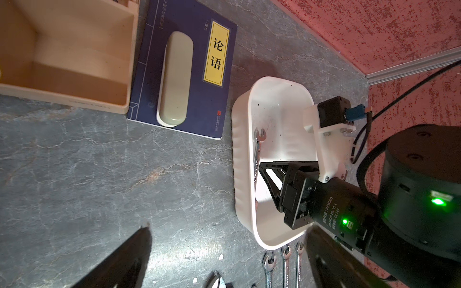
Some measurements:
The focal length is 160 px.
Q: In order to align with the box seen at (68,42), should the arm translate left or right?
A: left
Q: How would you describe where the wrench seen at (268,261) is, relative to the fingers, on all three gripper axes?
A: right 78 mm, then down 253 mm, then forward 124 mm
Q: Approach-axis distance from fingertips to the box seen at (68,42), please.
A: about 132 mm
